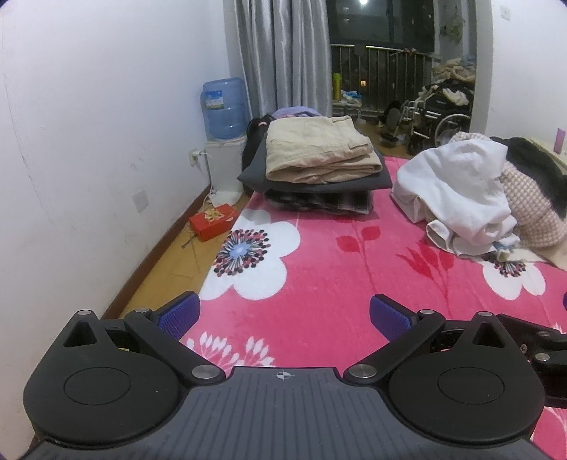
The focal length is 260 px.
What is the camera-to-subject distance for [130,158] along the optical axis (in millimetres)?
967

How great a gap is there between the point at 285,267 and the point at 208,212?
1068 millimetres

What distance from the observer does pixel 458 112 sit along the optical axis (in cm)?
167.1

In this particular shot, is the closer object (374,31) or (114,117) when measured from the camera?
(114,117)

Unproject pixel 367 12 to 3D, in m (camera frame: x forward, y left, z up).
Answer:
(2.286, -1.009, 2.688)

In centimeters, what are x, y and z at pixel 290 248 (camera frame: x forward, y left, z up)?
(49.2, -1.0, -3.1)

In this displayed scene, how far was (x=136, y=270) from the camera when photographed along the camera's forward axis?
1.06m

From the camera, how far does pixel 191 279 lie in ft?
3.62

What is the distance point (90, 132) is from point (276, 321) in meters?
0.92

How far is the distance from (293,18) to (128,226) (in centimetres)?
144.4

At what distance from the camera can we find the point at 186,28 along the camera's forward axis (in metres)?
1.10

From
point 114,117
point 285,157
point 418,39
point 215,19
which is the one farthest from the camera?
point 418,39

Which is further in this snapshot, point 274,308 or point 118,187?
point 118,187

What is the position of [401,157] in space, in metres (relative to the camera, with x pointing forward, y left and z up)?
(2.075, -1.011, 0.652)

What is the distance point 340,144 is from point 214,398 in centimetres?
50.7

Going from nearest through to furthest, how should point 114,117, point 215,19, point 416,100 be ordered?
point 114,117 < point 215,19 < point 416,100

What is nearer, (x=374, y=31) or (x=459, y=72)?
(x=459, y=72)

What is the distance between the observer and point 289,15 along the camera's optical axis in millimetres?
1184

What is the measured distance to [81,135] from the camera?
68.1cm

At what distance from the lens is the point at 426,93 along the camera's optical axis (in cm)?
177.6

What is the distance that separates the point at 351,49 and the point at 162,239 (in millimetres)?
2998

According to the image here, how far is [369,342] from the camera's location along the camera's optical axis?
324 mm

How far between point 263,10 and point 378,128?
1850 mm
